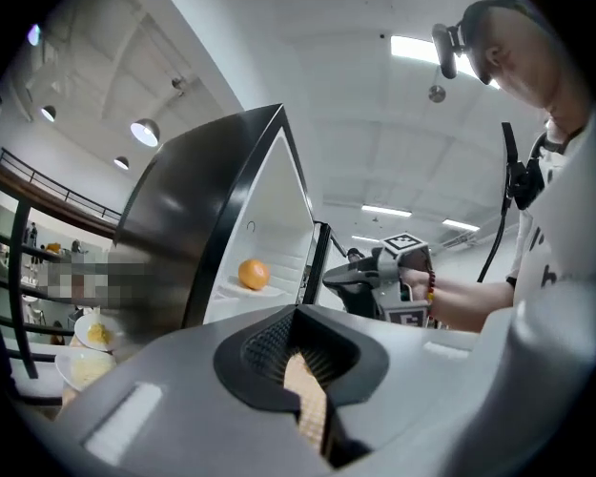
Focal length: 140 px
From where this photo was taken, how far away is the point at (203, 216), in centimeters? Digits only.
11.1

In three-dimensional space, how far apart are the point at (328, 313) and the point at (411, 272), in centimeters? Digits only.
19.0

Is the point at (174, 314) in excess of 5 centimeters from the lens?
yes

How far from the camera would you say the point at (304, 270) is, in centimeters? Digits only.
46.8

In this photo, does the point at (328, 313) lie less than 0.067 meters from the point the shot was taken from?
no

